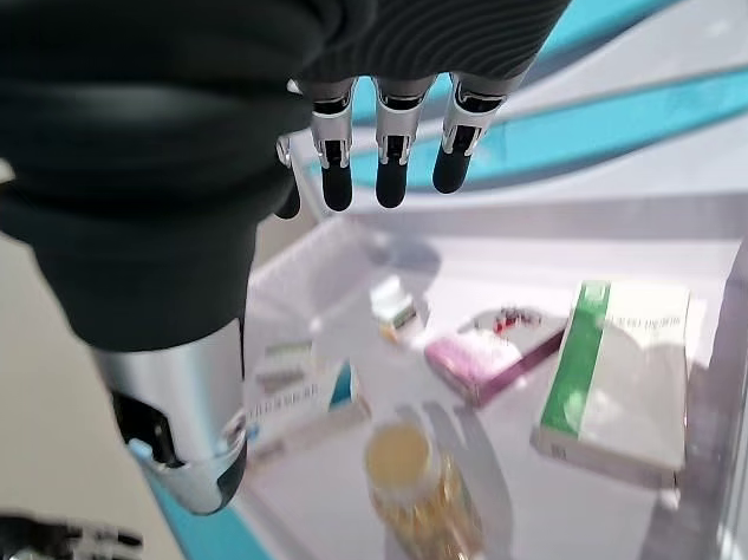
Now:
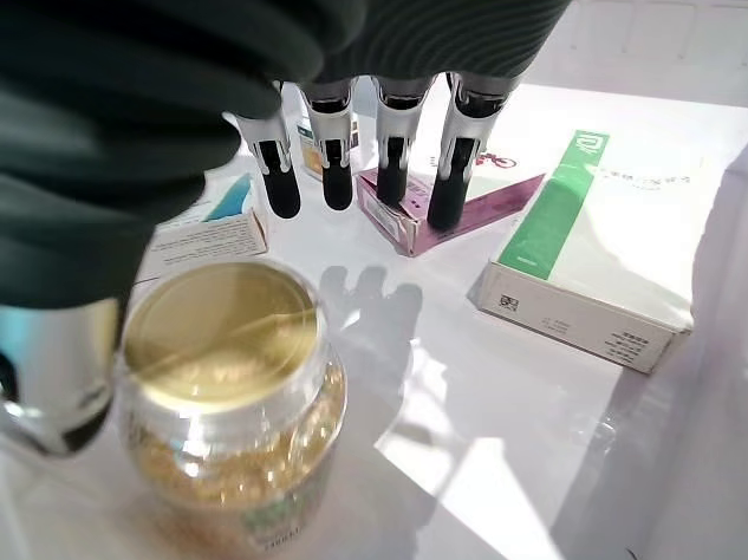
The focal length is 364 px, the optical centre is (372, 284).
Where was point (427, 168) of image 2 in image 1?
[475, 332]
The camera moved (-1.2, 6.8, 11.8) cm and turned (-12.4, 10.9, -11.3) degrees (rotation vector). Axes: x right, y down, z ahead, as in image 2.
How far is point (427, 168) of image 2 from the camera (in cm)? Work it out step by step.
Match in image 1: (475, 332)
Lens distortion: small
Corrected for the turn = (475, 332) rotated by (12.4, -10.9, 11.3) degrees = (400, 265)
Disparity in y = 265 − 168 = 97 px
Pixels from centre = 265 − 284 = -19 px
Depth = (focal length × move down − pixels from centre × move ahead) / disparity = (364 × 6.8 − (-19) × 11.8) / 97 = (2475.2 − (-224.2)) / 97 = 2699.4 / 97 = 27.8 cm
